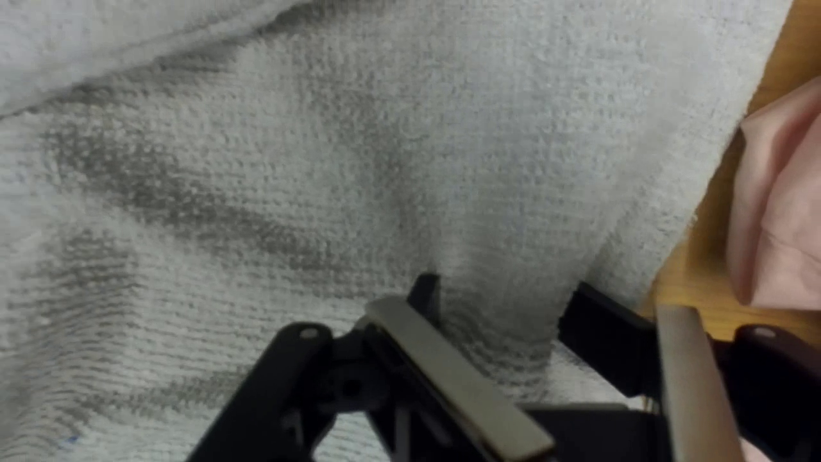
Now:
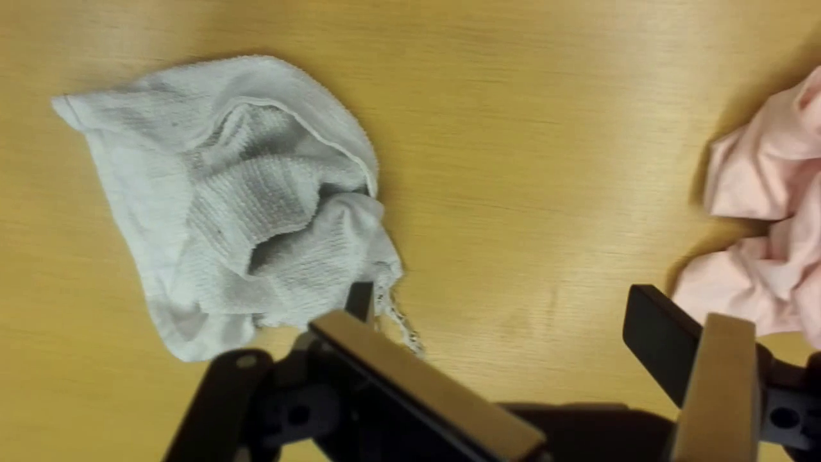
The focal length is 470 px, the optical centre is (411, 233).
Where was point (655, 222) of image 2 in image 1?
hidden
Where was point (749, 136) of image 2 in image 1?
out of view
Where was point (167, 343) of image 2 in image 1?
out of view
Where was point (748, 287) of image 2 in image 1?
out of view
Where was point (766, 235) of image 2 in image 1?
out of view
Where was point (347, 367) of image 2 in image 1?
on the gripper
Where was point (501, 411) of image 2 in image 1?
on the gripper
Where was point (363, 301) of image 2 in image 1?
on the gripper
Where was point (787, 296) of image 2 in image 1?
out of view
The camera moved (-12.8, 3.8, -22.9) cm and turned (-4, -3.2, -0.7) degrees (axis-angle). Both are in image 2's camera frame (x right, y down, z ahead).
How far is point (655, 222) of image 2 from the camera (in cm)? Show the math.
In image 1: hidden, so can't triangulate
Depth ≈ 39.8 cm
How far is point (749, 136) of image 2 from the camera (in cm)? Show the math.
In image 1: out of view, so can't triangulate
Depth ≈ 36.0 cm
